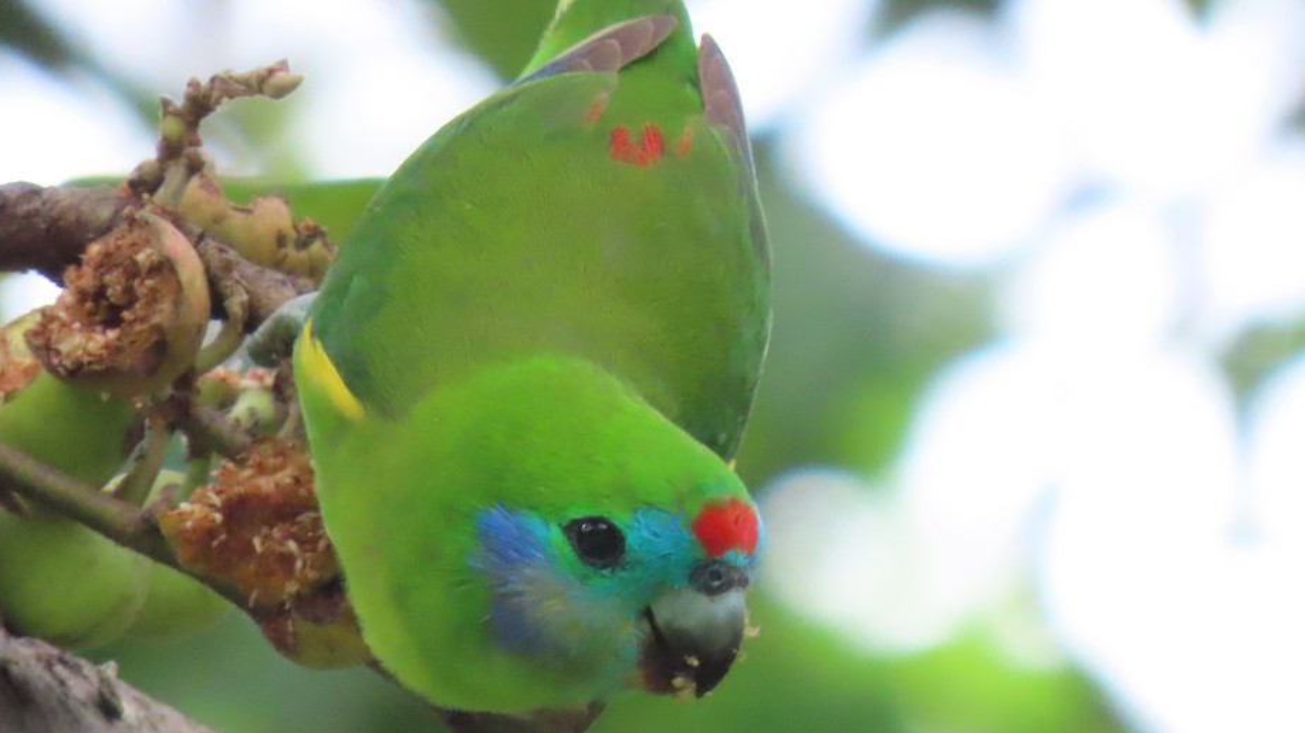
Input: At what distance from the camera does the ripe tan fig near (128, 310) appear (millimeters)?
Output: Close to 245 millimeters.
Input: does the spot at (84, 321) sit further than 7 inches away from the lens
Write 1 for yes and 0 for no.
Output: 1
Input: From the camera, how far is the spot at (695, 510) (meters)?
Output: 0.257 meters, roughly.
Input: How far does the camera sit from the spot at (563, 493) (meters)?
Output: Looks like 0.265 meters.
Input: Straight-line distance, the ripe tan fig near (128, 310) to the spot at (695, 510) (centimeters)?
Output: Estimated: 5.4 centimeters.
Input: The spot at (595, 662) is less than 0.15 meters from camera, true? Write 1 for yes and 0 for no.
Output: 0
